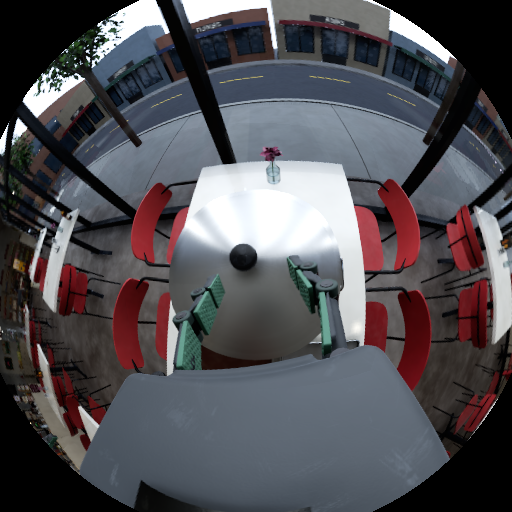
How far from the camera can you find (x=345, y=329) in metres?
0.498

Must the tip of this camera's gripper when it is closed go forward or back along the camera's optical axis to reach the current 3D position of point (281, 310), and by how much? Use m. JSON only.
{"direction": "forward", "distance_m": 0.079}

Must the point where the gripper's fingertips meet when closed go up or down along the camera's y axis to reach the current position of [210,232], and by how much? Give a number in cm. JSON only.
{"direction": "up", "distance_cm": 7.1}

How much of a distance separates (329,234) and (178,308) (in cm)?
31.2

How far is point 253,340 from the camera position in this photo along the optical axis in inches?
9.58

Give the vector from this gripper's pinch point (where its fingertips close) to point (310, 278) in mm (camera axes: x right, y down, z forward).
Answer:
(42, -10, -47)

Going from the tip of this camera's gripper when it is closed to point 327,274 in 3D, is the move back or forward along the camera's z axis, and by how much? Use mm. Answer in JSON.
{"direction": "forward", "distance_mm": 93}

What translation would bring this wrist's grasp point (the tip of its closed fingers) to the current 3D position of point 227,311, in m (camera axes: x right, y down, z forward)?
(-0.044, 0.061, 0.088)

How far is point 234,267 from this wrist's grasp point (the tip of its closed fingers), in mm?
86

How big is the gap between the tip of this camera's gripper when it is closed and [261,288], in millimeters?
92

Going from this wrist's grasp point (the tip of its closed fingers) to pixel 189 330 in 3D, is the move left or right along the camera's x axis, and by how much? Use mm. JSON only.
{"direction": "left", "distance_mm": 43}

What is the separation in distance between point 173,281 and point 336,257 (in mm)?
307

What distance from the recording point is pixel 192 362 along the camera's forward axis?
3.10 inches

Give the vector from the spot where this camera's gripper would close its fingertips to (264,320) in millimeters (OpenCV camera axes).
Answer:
(14, 72, 78)

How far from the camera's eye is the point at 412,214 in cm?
57.2

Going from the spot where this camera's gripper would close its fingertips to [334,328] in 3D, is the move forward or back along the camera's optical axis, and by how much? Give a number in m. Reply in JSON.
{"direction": "back", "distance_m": 0.100}

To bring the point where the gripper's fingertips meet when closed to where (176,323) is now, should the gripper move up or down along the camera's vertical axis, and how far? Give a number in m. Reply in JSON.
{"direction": "down", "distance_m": 0.021}

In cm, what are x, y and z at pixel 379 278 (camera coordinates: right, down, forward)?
(108.1, 19.7, 120.1)

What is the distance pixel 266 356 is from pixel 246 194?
1.018 ft

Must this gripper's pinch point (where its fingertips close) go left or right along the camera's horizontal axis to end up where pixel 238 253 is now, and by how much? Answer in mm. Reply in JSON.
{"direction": "left", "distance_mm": 24}
